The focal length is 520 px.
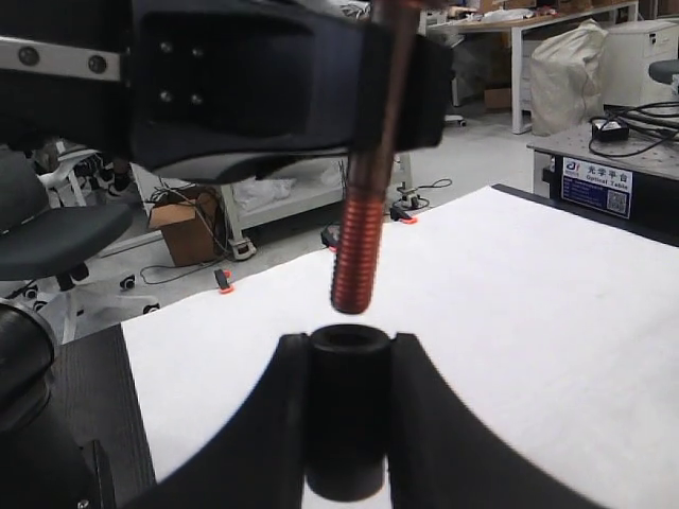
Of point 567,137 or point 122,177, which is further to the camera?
point 122,177

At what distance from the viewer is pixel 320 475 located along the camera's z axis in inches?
4.15

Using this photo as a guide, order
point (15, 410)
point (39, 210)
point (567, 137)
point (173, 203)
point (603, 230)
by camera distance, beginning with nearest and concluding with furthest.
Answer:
point (15, 410)
point (603, 230)
point (567, 137)
point (39, 210)
point (173, 203)

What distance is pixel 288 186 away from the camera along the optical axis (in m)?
2.854

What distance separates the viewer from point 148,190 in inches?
111.81

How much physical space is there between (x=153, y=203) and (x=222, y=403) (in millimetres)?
2458

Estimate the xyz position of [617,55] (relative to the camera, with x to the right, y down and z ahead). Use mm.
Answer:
(1912, -1223, 3641)

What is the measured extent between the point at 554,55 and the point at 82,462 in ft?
12.102

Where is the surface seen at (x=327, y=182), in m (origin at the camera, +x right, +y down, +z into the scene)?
(-0.094, -0.270, 2.910)

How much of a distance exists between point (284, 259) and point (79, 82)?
7.988 feet

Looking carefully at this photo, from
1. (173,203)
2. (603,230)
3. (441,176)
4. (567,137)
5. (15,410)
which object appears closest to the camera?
(15,410)

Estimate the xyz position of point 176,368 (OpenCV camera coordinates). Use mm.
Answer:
(-180, 148, 559)

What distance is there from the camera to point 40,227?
2.183 m

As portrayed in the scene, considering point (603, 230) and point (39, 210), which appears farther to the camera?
point (39, 210)

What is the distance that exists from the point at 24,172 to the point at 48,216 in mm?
217

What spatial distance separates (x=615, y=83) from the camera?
372.7 centimetres

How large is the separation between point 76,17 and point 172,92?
0.108ft

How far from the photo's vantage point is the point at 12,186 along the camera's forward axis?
7.012ft

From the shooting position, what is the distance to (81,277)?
2.185 metres

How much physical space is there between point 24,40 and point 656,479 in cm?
42.5

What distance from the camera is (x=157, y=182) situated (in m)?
2.861

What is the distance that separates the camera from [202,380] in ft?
1.748

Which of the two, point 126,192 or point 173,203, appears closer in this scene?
point 173,203
